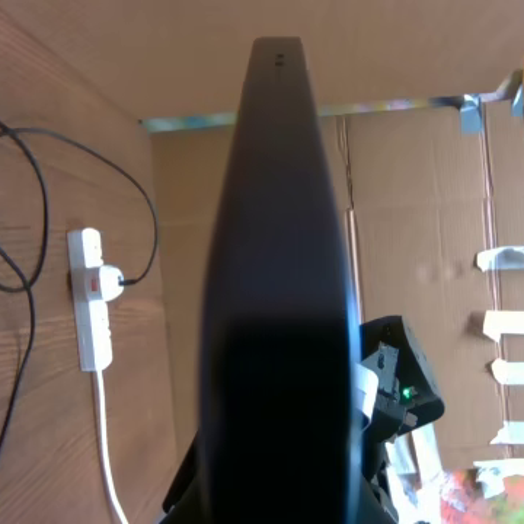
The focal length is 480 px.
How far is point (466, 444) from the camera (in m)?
1.069
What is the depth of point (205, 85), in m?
0.859
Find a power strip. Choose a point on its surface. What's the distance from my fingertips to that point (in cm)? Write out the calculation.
Where the fingertips would meet: pixel (283, 430), depth ≈ 9.5 cm
Power strip: pixel (98, 288), depth ≈ 66.1 cm
Forward = object depth - fingertip depth = 66.1 - 9.5 = 56.6 cm
Right of the fingertips ≈ -26.5 cm
Down from the fingertips ≈ 0.3 cm
Straight-line distance = sqrt(forward^2 + right^2 + down^2) = sqrt(56.6^2 + (-26.5)^2 + 0.3^2) = 62.5 cm
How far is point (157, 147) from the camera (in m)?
1.092
